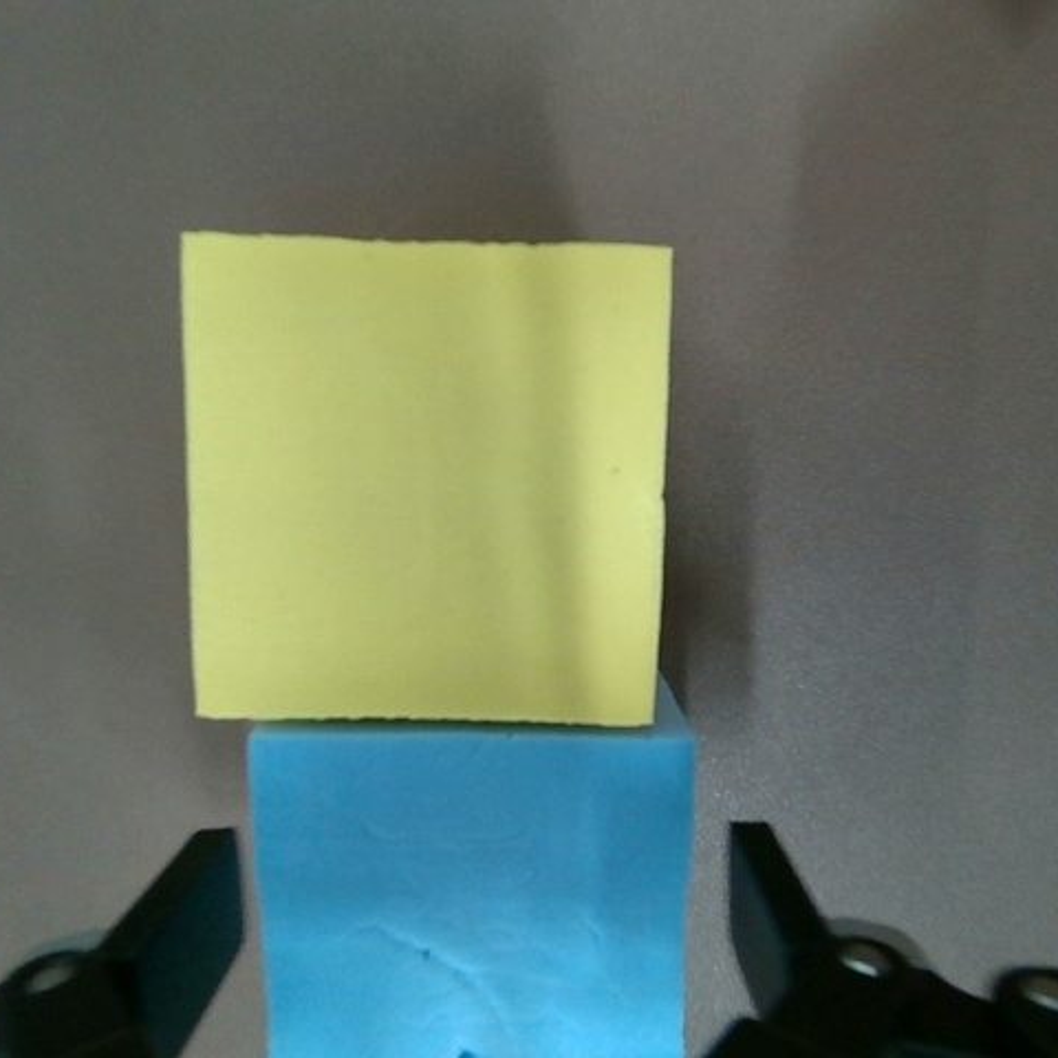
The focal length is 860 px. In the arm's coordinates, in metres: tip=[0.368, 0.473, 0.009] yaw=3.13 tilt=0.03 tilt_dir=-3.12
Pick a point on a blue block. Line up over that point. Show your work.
Blue block: at (470, 882)
Going straight down, the gripper lands at: (484, 843)
Error right in the image ~ 0.000 m
Error up in the image ~ 0.019 m (measured in the arm's xy plane; from this camera angle, the point appears below the landing spot)
Image right, in the arm's axes = (cos(yaw), sin(yaw)) = (cos(3.13), sin(3.13)) = (-1.000, 0.012)
Image up, in the arm's axes = (-sin(yaw), cos(yaw)) = (-0.012, -1.000)
Move = error right * image right + error up * image up = 0.000 * (-1.000, 0.012) + 0.019 * (-0.012, -1.000) = (0.000, -0.019) m
New position = tip + move = (0.368, 0.473) + (0.000, -0.019) = (0.368, 0.454) m
Length of the move = sqrt(0.000**2 + (-0.019)**2) = 0.019 m
Lined up before the move (within 0.02 m)? 0.019 < 0.02, so yes
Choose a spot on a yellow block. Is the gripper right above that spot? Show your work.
Yellow block: at (426, 474)
Going straight down, the gripper lands at: (484, 843)
Error right in the image ~ -0.004 m
Error up in the image ~ 0.073 m
Image right, in the arm's axes = (cos(yaw), sin(yaw)) = (cos(3.13), sin(3.13)) = (-1.000, 0.012)
Image up, in the arm's axes = (-sin(yaw), cos(yaw)) = (-0.012, -1.000)
Move = error right * image right + error up * image up = -0.004 * (-1.000, 0.012) + 0.073 * (-0.012, -1.000) = (0.003, -0.073) m
New position = tip + move = (0.368, 0.473) + (0.003, -0.073) = (0.371, 0.400) m
Length of the move = sqrt(0.003**2 + (-0.073)**2) = 0.073 m
Lined up (within 0.02 m)? 0.073 >= 0.02, so no
